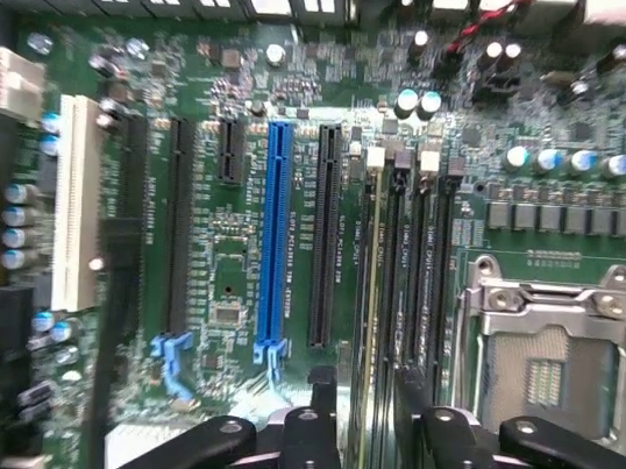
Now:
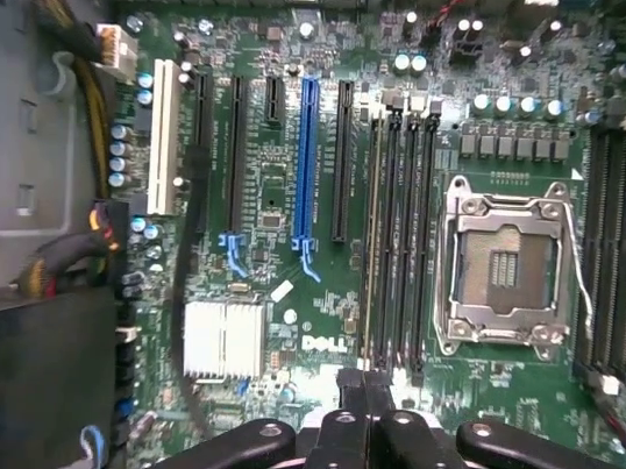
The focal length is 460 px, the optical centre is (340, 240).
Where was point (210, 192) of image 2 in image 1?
[144, 274]
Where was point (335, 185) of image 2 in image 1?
[315, 267]
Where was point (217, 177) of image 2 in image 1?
[153, 254]
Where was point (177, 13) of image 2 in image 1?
[101, 28]
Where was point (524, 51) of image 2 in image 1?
[577, 87]
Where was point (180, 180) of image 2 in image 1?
[99, 263]
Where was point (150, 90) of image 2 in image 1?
[58, 136]
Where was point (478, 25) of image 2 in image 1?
[514, 50]
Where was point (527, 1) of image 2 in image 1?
[588, 20]
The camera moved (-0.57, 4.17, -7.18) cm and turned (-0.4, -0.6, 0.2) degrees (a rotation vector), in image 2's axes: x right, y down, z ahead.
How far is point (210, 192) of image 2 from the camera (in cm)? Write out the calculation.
In image 1: (144, 274)
Lens distortion: small
Without the rotation = (144, 274) rotated by (0.4, 0.6, -0.2) degrees = (150, 271)
Parallax in y = 271 − 192 = 79 px
Pixels from centre = 271 − 240 = 31 px
Depth = (focal length × move down − pixels from centre × move ahead) ÷ parallax = (460 × 4.17 − 31 × (-7.18)) ÷ 79 = (1918.2 − (-222.58)) ÷ 79 = 2140.78 ÷ 79 = 27.1 cm
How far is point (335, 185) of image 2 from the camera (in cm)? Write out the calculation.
In image 1: (315, 267)
Lens distortion: small
Without the rotation = (315, 267) rotated by (0.4, 0.6, -0.2) degrees = (320, 264)
Parallax in y = 264 − 185 = 79 px
Pixels from centre = 264 − 240 = 24 px
Depth = (focal length × move down − pixels from centre × move ahead) ÷ parallax = (460 × 4.17 − 24 × (-7.18)) ÷ 79 = (1918.2 − (-172.32)) ÷ 79 = 2090.52 ÷ 79 = 26.5 cm
